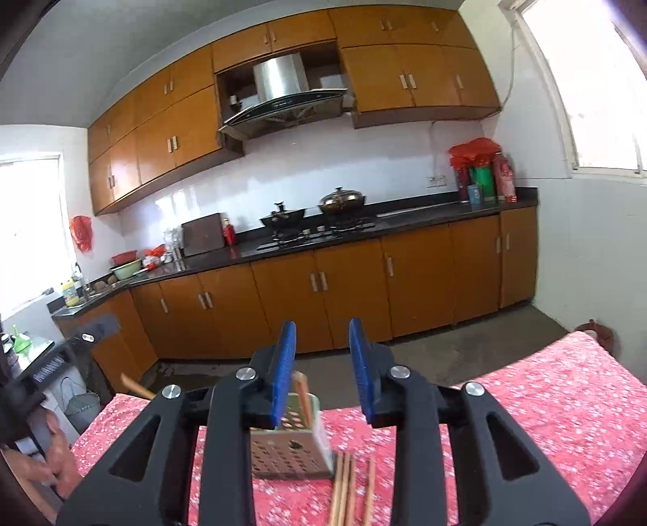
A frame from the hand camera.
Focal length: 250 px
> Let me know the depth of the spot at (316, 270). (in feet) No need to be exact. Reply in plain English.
5 feet, roughly.
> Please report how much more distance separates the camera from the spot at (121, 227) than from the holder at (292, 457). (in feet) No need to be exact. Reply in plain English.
Around 6 feet, I think.
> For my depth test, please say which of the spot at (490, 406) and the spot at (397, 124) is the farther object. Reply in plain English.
The spot at (397, 124) is further.
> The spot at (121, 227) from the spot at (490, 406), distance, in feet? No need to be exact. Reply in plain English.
~10 feet
